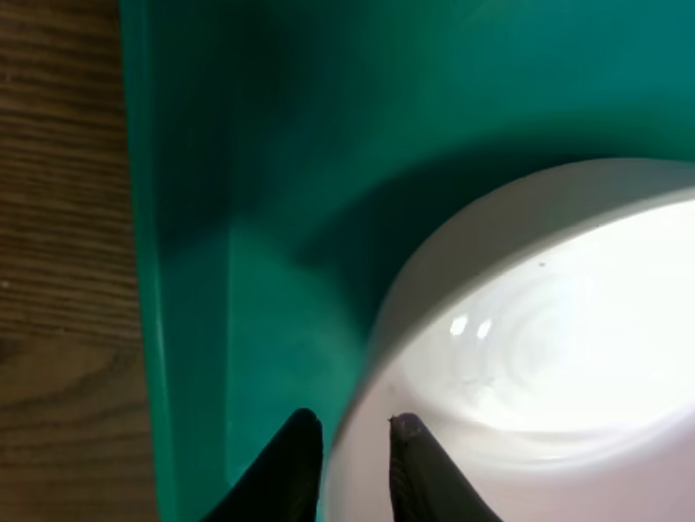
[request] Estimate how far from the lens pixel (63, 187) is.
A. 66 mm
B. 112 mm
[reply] B
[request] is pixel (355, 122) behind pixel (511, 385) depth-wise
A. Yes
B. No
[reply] B
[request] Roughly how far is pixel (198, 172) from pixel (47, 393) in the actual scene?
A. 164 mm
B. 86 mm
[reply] B
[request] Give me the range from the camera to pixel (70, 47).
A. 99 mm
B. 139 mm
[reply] A
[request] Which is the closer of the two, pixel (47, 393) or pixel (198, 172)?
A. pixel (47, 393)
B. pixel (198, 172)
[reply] B
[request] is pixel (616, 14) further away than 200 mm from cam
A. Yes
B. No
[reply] B
